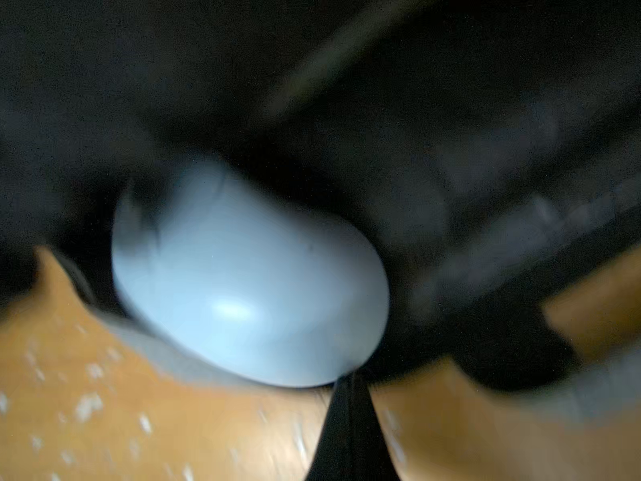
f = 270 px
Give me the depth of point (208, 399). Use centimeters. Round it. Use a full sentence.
Point (208, 399) sits 14 cm from the camera.

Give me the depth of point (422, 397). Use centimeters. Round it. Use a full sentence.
Point (422, 397) sits 11 cm from the camera.

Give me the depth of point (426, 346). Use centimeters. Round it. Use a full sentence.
Point (426, 346) sits 11 cm from the camera.

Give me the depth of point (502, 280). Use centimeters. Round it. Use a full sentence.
Point (502, 280) sits 10 cm from the camera.

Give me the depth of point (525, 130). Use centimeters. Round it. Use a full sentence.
Point (525, 130) sits 9 cm from the camera.

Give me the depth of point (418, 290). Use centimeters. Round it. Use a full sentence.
Point (418, 290) sits 11 cm from the camera.

